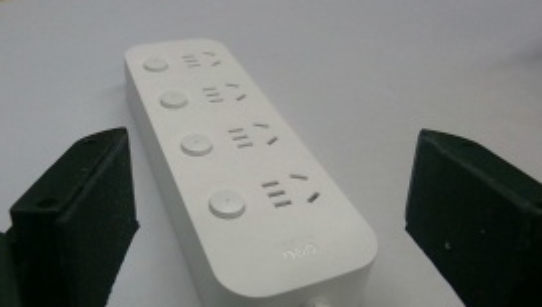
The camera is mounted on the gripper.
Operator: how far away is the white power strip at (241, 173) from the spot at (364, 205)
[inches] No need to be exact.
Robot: 3 in
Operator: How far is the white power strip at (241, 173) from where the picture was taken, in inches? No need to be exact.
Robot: 8 in
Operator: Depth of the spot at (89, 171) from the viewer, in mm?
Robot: 85 mm
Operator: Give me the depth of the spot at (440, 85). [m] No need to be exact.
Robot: 0.35 m
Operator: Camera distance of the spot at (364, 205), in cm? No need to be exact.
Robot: 23 cm
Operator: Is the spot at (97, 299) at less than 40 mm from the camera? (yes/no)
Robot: No
